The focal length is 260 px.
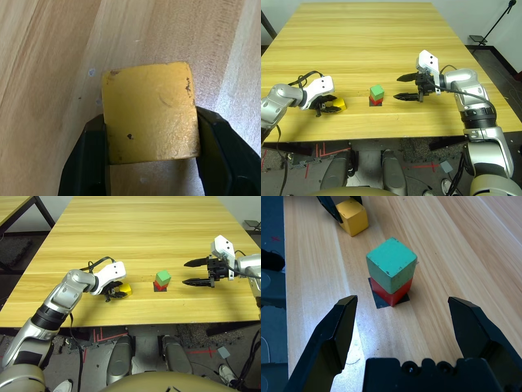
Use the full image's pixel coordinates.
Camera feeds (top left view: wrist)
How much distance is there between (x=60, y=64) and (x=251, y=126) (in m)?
0.112

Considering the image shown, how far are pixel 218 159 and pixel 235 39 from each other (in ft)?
0.283

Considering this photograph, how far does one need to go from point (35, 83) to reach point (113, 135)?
6.9cm

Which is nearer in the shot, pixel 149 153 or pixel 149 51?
pixel 149 153

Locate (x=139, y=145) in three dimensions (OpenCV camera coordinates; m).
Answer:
(0.004, 0.020, 0.107)

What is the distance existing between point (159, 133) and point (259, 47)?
0.273 feet

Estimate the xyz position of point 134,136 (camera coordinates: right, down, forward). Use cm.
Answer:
(0.2, 1.6, 10.8)

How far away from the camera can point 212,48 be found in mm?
150

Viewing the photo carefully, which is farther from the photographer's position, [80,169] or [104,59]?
[104,59]

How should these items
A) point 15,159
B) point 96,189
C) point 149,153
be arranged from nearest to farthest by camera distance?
1. point 96,189
2. point 149,153
3. point 15,159

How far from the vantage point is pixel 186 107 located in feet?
0.359

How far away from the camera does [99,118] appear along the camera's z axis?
116mm

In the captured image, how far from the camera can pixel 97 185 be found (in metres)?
0.079

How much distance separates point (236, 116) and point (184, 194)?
0.164 ft

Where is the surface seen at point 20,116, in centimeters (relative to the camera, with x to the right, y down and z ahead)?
(-6.4, 1.1, 14.9)

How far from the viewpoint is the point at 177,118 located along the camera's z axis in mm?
109

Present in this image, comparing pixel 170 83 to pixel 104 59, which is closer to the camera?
pixel 170 83

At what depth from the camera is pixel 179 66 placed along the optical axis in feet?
0.371

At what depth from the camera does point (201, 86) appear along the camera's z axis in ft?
0.482

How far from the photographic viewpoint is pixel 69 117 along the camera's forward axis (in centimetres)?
14.8

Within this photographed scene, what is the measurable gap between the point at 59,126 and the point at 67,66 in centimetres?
3.6

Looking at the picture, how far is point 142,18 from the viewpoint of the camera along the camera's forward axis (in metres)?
0.156

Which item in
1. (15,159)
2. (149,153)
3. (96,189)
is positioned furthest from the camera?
(15,159)
